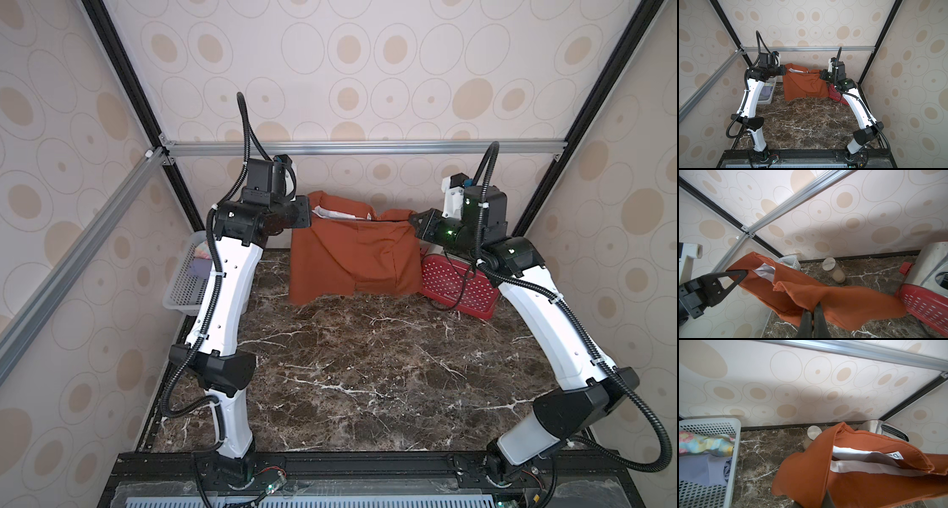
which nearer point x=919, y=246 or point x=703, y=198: point x=919, y=246
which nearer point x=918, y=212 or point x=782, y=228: point x=918, y=212
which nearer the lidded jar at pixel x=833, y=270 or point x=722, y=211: the lidded jar at pixel x=833, y=270
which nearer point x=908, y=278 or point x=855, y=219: point x=908, y=278
